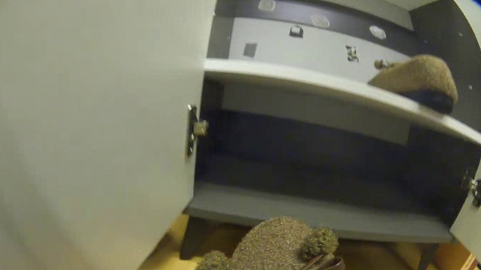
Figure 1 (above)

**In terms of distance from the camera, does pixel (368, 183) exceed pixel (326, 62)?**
no

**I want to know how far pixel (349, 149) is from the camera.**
0.502 metres

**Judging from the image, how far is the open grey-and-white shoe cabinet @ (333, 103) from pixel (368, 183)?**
0.218 metres

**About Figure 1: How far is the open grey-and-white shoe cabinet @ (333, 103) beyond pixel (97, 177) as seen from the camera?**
0.377 metres

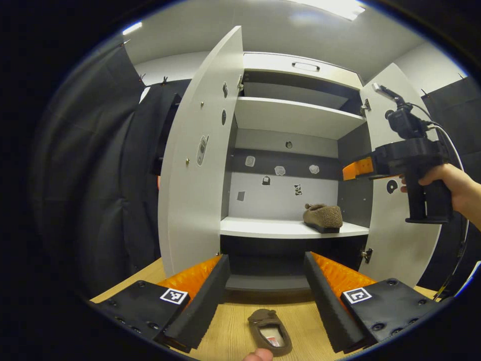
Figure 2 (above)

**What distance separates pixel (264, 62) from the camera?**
0.477 metres

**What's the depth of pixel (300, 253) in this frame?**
0.610 metres

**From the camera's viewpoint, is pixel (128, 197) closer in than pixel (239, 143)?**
no

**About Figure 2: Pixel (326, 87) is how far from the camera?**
0.489 metres

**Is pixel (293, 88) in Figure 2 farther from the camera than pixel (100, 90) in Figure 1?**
yes

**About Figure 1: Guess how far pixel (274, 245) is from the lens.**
0.116 metres

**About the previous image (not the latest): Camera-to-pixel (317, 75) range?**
0.251 metres

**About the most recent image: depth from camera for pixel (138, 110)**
0.903 metres

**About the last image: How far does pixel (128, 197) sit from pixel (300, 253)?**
1.064 metres

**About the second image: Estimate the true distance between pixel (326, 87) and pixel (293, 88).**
0.148 metres

